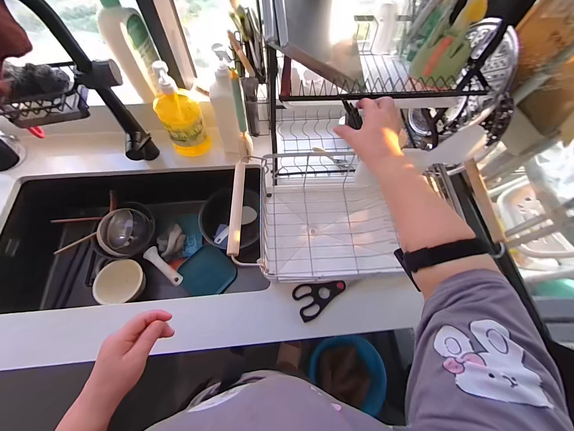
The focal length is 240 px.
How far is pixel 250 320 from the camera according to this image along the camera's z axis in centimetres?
59.3

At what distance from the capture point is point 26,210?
682mm

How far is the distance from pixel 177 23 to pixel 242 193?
0.47 m

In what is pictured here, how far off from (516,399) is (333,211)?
49.1 cm

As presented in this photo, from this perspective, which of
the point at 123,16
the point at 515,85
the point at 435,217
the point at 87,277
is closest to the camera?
the point at 435,217

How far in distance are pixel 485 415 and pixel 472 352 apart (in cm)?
4.7

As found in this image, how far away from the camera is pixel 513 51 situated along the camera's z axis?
0.48m

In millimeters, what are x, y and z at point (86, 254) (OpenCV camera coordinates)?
(-650, 125, 794)

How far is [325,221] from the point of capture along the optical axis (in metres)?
0.65

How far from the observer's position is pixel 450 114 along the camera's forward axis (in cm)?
60.4

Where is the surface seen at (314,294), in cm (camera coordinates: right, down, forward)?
(6.4, 18.5, 57.2)

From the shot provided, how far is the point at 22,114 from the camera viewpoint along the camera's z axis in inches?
19.71

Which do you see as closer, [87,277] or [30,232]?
[30,232]

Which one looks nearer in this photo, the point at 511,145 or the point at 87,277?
the point at 511,145

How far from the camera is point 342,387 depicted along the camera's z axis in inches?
42.70

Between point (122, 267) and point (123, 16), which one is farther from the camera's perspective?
point (122, 267)

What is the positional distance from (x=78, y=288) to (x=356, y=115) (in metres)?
0.93

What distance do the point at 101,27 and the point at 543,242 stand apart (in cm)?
160.3

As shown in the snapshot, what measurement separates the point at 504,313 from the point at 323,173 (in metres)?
0.49

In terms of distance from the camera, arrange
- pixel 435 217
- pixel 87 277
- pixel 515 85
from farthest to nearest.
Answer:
pixel 87 277 → pixel 515 85 → pixel 435 217

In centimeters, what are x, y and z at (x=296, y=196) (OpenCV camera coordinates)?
(2.4, -5.1, 64.1)

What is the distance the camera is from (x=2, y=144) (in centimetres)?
39.1

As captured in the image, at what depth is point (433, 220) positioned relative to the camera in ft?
1.03
